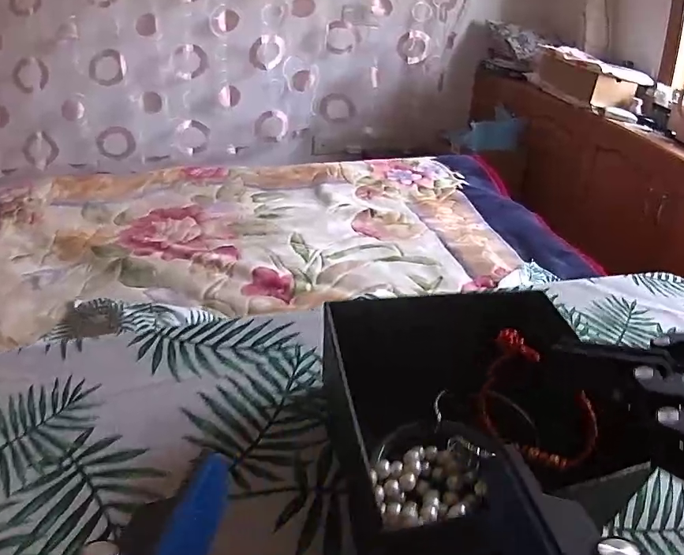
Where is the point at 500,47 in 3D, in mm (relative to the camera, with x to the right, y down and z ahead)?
(708, -1075, 1973)

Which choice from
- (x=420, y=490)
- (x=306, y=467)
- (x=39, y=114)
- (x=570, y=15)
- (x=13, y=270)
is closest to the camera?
(x=420, y=490)

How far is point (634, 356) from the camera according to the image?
159 mm

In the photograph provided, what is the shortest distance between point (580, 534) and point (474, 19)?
2.328 metres

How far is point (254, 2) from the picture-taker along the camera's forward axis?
1693 millimetres

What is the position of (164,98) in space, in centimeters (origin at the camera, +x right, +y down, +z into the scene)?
(-71.5, -73.9, 178.4)

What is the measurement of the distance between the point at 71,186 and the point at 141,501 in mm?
1210

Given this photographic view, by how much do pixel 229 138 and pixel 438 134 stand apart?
951mm

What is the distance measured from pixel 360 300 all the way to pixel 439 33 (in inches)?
81.38

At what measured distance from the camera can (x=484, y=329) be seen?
0.265 m

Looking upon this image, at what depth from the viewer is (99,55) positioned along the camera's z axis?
1.601 m

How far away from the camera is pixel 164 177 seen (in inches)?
49.85

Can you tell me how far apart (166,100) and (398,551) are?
6.484 ft

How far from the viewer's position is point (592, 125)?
4.940 feet

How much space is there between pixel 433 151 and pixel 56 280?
1682mm

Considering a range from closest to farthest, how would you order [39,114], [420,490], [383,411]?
[420,490], [383,411], [39,114]

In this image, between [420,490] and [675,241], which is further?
[675,241]

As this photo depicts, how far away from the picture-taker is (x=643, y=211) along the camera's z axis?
4.418 ft

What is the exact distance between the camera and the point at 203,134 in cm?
192.4

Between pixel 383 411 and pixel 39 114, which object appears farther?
pixel 39 114

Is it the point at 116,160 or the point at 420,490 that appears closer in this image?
the point at 420,490

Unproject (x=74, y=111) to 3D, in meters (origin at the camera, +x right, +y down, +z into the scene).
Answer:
(-1.079, -0.700, 1.678)

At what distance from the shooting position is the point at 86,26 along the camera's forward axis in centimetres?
151.7
